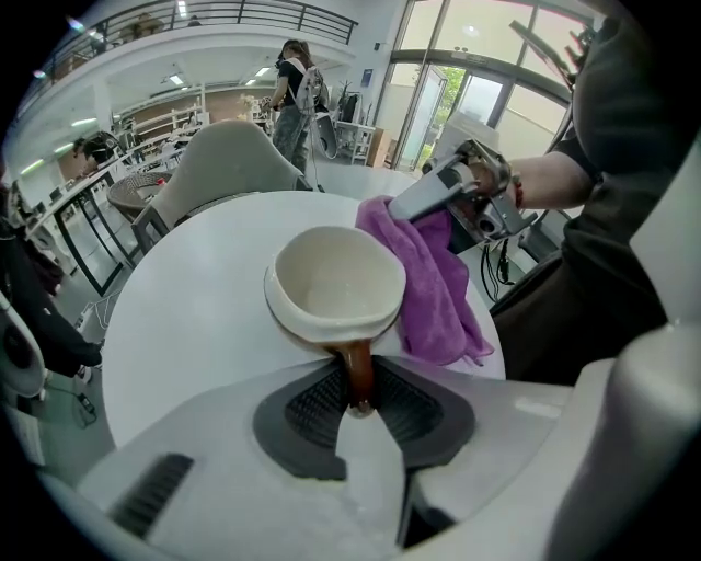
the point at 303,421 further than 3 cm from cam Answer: Yep.
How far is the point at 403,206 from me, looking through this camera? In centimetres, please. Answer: The depth is 14.3 cm.
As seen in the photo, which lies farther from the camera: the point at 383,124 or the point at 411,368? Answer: The point at 383,124.
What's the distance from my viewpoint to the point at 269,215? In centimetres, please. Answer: That's 23.5 cm.
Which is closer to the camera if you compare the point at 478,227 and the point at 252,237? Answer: Closer: the point at 478,227
